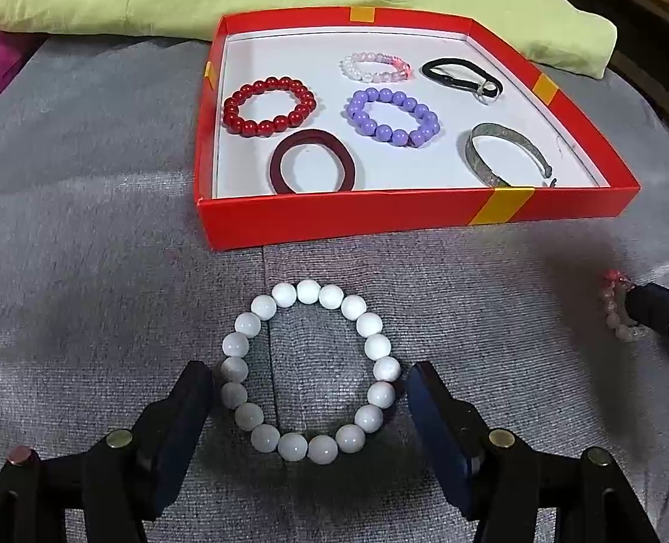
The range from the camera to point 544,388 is 126 mm.
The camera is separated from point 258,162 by 181 mm.
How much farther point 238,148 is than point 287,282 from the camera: 40 mm.
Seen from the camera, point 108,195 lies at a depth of 168 mm.
